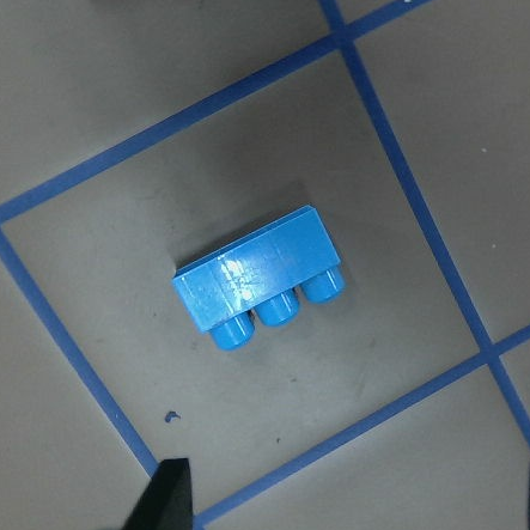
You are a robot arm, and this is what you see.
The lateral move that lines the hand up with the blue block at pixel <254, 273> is 5.2 centimetres to the left.
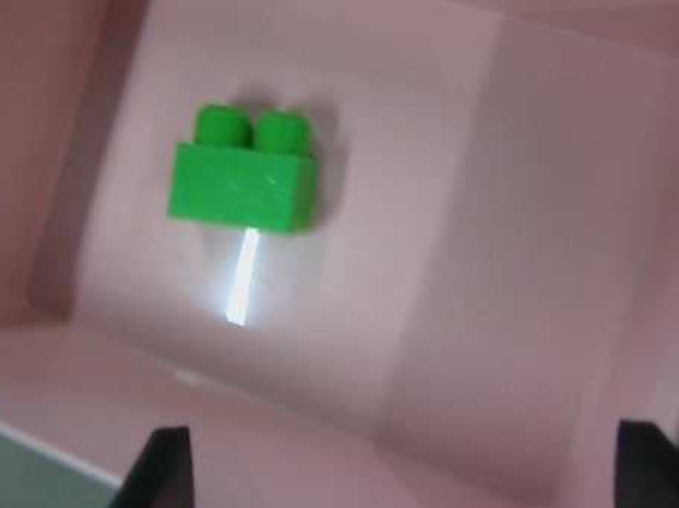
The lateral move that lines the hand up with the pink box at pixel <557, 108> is 8.4 centimetres to the right.
